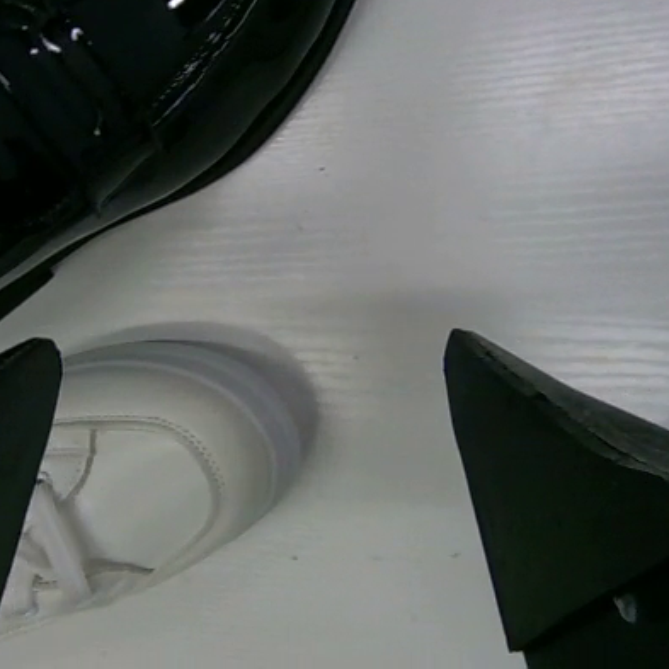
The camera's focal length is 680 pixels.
Is the black dress shoe at 4,94 or the white sneaker nearer my end effector? -> The nearer one: the white sneaker.
